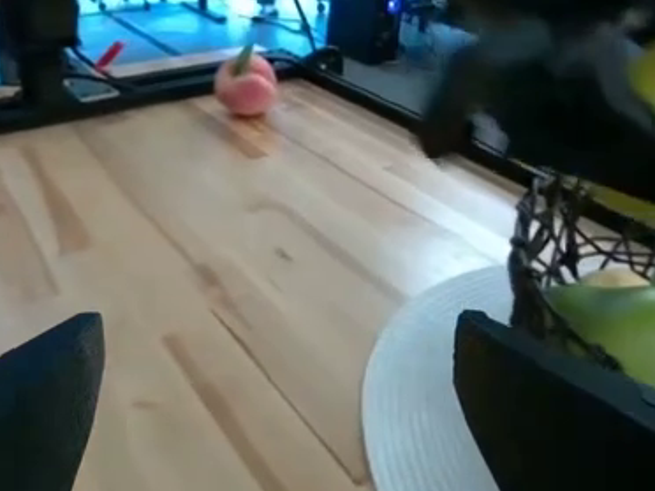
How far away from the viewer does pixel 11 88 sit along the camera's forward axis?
70.2 centimetres

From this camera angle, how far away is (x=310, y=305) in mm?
429

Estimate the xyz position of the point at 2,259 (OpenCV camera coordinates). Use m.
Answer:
(-0.267, 0.012, 0.440)

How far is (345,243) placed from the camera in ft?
1.657

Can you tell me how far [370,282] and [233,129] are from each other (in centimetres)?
32.9

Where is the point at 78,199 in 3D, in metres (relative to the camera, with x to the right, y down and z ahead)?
(-0.242, -0.045, 0.531)

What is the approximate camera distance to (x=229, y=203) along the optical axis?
54.8 cm

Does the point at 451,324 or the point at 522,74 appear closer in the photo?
the point at 522,74

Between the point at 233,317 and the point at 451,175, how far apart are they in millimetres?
328

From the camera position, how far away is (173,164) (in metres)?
0.608

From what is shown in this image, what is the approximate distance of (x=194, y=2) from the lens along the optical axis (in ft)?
16.556

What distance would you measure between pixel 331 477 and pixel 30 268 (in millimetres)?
291

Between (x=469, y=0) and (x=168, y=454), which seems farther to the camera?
(x=168, y=454)

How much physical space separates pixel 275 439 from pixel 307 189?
1.015 feet

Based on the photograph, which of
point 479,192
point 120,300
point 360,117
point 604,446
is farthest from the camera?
point 360,117

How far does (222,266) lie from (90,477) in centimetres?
20.6

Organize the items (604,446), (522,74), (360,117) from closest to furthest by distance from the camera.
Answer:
(604,446) < (522,74) < (360,117)

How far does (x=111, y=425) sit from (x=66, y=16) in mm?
490

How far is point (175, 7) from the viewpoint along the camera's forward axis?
4.949 m

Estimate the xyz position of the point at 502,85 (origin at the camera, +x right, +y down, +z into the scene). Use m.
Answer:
(0.059, -0.055, 0.210)

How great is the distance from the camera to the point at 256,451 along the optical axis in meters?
0.317

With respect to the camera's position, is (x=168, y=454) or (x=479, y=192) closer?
(x=168, y=454)

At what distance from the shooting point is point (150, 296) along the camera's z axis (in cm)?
42.1
